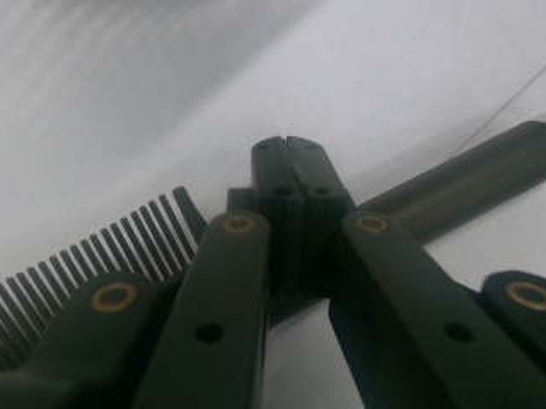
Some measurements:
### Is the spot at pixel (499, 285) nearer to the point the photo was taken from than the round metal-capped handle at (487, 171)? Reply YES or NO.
YES

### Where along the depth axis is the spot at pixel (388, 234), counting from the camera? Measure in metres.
Looks like 0.077m.

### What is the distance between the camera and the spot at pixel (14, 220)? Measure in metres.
Approximately 0.103m.

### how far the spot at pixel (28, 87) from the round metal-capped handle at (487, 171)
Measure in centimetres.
I get 13.7cm.

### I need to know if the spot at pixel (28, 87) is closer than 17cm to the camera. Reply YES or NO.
YES

